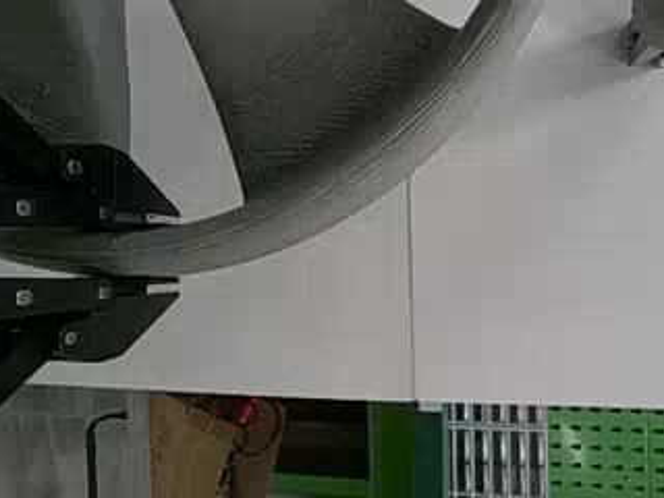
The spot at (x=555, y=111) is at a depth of 0.359 m.
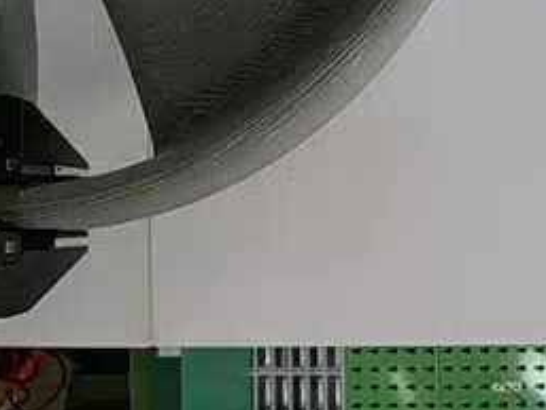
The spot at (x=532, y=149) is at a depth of 0.376 m.
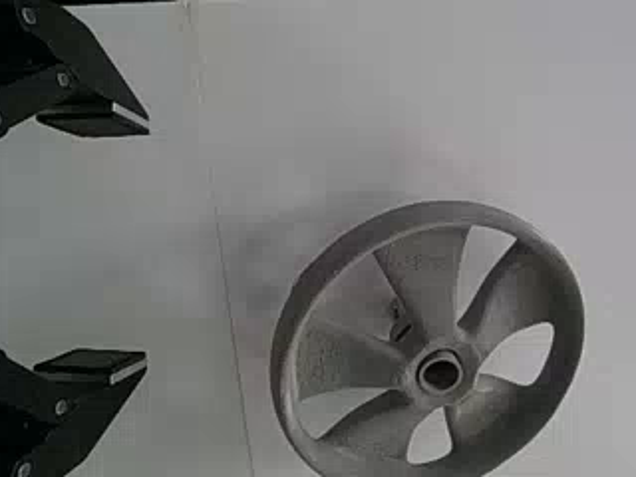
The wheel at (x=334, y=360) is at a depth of 0.365 m.
